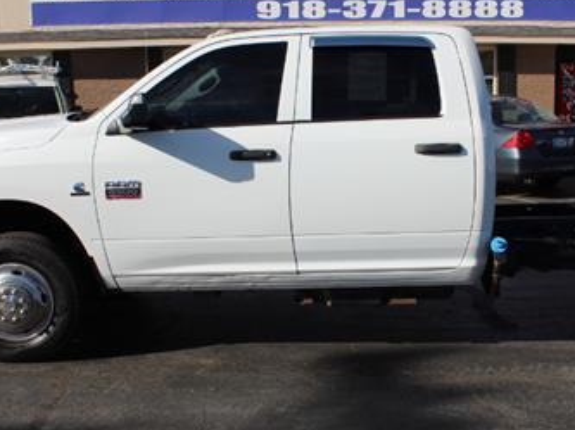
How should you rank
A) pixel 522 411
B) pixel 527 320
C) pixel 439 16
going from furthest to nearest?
pixel 439 16
pixel 527 320
pixel 522 411

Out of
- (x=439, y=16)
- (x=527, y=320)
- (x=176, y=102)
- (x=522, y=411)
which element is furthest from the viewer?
(x=439, y=16)

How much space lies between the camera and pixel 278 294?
8170 millimetres

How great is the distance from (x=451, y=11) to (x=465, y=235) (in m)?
16.3

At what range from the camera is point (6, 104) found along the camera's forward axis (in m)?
16.2

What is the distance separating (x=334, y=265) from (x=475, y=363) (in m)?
1.12

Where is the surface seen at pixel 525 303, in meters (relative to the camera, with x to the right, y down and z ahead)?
(1.95, 0.72, 7.72)

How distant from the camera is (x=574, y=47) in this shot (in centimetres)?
2246

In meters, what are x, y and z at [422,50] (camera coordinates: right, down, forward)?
(0.84, -1.03, 5.99)

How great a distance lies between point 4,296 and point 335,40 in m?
2.62

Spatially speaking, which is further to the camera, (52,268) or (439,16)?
(439,16)

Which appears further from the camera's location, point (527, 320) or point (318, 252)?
point (527, 320)

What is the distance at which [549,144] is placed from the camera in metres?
14.2

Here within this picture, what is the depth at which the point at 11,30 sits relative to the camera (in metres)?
22.7

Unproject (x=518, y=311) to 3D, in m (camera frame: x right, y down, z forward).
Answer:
(1.82, 0.76, 7.41)

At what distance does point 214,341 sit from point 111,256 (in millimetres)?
1082

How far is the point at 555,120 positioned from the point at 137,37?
10376 mm

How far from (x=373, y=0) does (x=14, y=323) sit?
16.4m

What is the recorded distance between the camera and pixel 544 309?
7.45m

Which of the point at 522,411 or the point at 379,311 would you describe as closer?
the point at 522,411

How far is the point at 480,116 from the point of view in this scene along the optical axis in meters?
5.84

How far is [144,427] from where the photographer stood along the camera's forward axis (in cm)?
513

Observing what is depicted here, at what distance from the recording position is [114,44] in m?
21.9
